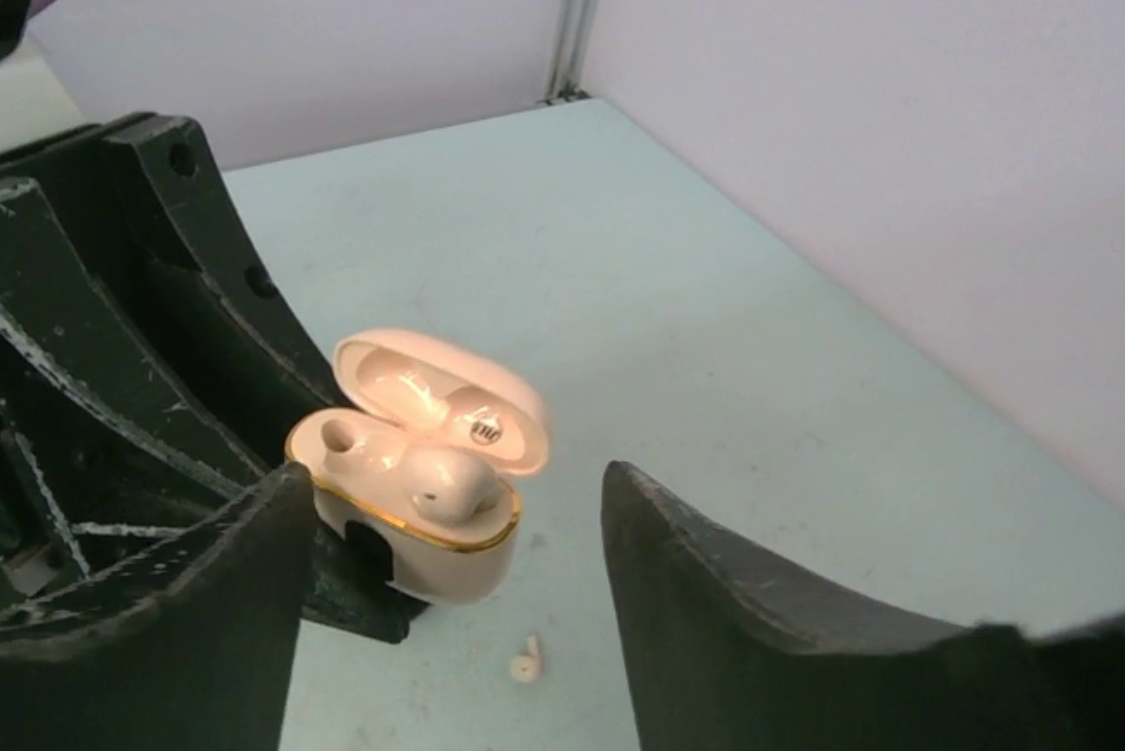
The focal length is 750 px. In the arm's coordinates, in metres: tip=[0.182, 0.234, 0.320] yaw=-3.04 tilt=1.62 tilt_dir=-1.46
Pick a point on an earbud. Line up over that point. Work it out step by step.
Earbud: pixel (449, 479)
Spot straight below the gripper: (454, 479)
Error right in the picture: about -0.001 m
Error up in the picture: about -0.003 m
Picture right, in the arm's axes = (cos(yaw), sin(yaw)) = (cos(-3.04), sin(-3.04)) = (-0.995, -0.101)
Picture up, in the arm's axes = (-sin(yaw), cos(yaw)) = (0.101, -0.995)
Move = error right * picture right + error up * picture up = -0.001 * (-0.995, -0.101) + (-0.003) * (0.101, -0.995) = (0.001, 0.003) m
Goal = tip + move = (0.182, 0.234) + (0.001, 0.003) = (0.183, 0.237) m
Length of the move = sqrt(0.001^2 + 0.003^2) = 0.003 m
Lined up before the move (within 0.02 m)? 0.003 < 0.02, so yes
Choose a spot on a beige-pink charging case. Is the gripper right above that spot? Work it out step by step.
Beige-pink charging case: pixel (439, 396)
Spot straight below the gripper: (454, 479)
Error right in the picture: about -0.003 m
Error up in the picture: about 0.017 m
Picture right, in the arm's axes = (cos(yaw), sin(yaw)) = (cos(-3.04), sin(-3.04)) = (-0.995, -0.101)
Picture up, in the arm's axes = (-sin(yaw), cos(yaw)) = (0.101, -0.995)
Move = error right * picture right + error up * picture up = -0.003 * (-0.995, -0.101) + 0.017 * (0.101, -0.995) = (0.005, -0.017) m
Goal = tip + move = (0.182, 0.234) + (0.005, -0.017) = (0.187, 0.217) m
Length of the move = sqrt(0.005^2 + (-0.017)^2) = 0.018 m
Lined up (within 0.02 m)? 0.018 < 0.02, so yes
